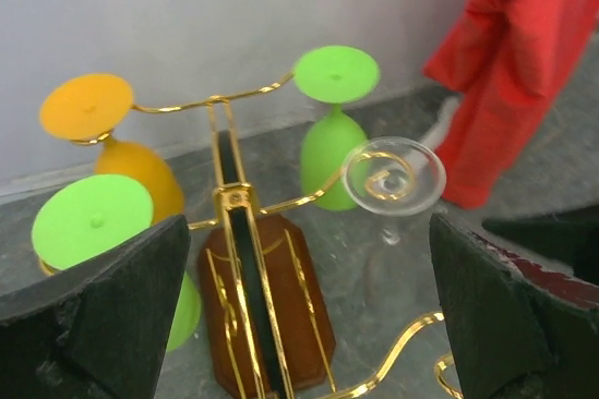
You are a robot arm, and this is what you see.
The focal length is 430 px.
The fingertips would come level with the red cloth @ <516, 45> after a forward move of 0.211 meters.
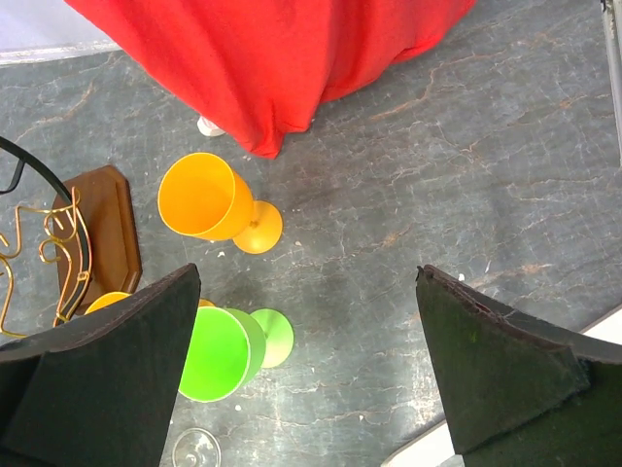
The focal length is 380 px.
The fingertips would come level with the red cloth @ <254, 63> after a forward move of 0.306 meters.
